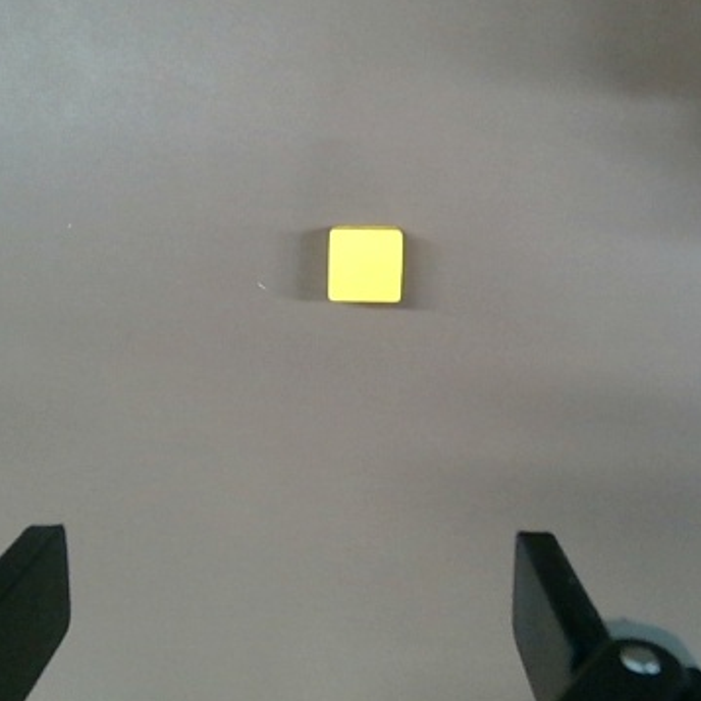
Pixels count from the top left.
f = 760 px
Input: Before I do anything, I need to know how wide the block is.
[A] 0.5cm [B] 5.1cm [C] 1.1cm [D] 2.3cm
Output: B
